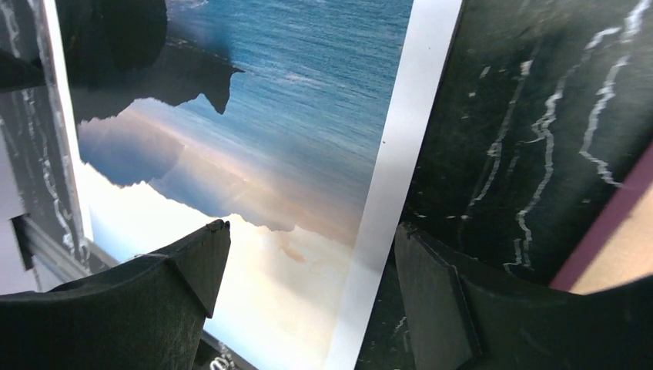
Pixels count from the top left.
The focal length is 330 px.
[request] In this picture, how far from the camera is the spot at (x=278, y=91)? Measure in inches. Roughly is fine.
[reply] It's roughly 6 inches from the lens.
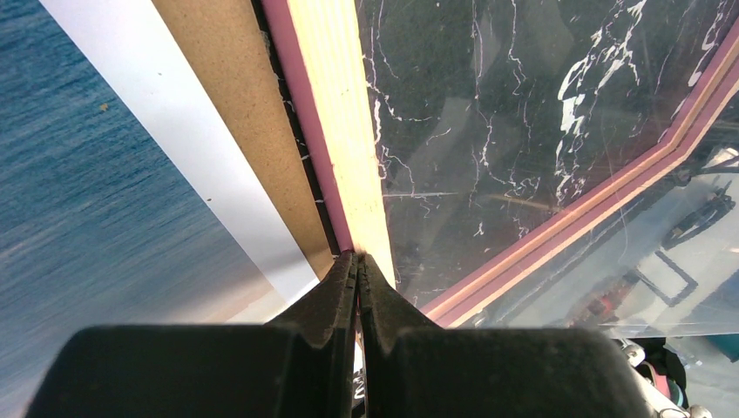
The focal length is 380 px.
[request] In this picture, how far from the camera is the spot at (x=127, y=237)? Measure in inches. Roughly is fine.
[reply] It's roughly 4 inches from the lens.
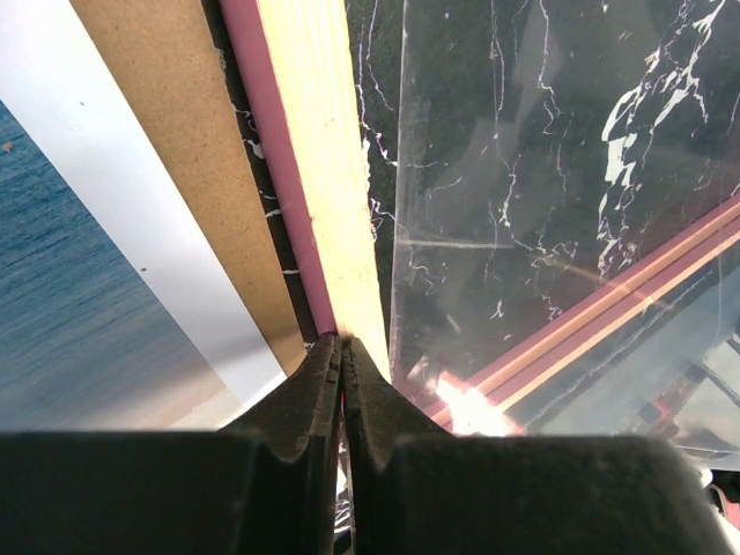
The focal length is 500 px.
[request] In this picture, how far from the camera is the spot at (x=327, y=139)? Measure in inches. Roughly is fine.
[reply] It's roughly 4 inches from the lens.
